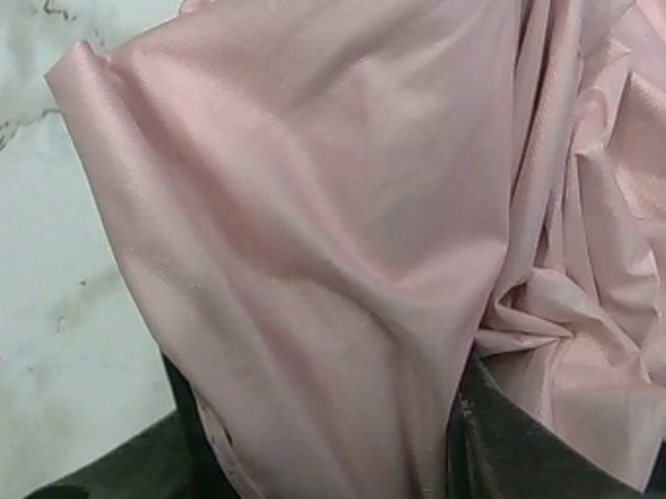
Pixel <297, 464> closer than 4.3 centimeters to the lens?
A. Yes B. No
B.
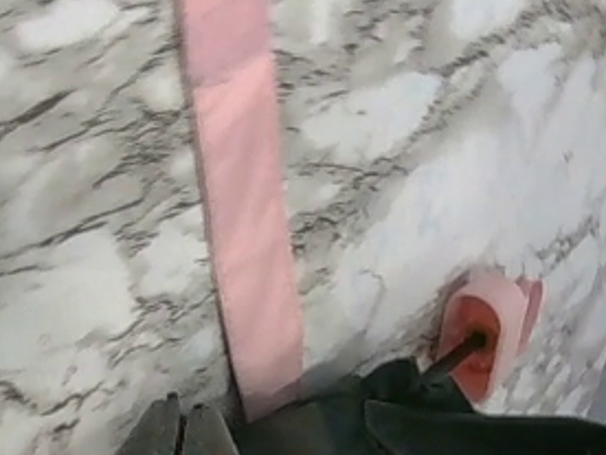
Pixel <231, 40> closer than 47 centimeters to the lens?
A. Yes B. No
A.
